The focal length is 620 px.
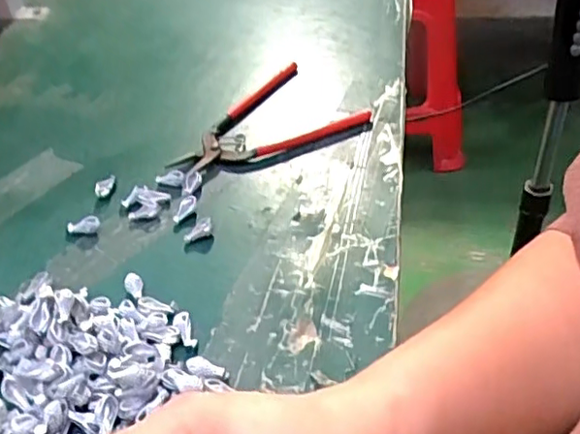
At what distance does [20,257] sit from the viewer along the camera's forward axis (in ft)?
1.297

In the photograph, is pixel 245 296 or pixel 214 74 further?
pixel 214 74

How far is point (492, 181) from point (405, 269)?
387 mm

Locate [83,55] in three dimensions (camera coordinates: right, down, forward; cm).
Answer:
(-19.8, -15.5, 59.8)

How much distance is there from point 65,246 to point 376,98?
26.5 centimetres

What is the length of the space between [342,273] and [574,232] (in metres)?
0.126

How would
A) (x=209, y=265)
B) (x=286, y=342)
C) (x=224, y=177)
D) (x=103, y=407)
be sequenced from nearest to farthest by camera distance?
(x=103, y=407), (x=286, y=342), (x=209, y=265), (x=224, y=177)

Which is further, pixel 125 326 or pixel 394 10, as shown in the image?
pixel 394 10

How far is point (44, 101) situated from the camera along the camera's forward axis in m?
0.542

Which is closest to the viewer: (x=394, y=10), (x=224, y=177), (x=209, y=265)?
(x=209, y=265)

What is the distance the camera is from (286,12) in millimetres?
635

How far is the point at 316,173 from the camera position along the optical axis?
17.02 inches

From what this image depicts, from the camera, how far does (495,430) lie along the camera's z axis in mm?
259

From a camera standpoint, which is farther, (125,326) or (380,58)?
(380,58)

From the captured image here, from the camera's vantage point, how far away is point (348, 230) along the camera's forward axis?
1.266ft

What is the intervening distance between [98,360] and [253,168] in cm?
18.1

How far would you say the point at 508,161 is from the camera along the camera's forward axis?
5.172 feet

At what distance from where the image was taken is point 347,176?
42.7 cm

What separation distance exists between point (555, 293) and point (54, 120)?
40.8cm

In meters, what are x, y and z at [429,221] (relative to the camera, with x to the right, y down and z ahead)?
(0.333, 0.010, 1.487)

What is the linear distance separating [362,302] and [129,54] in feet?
1.243

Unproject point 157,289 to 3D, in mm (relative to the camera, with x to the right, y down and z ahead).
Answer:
(-76, 42, 359)

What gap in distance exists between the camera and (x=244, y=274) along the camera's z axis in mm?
368
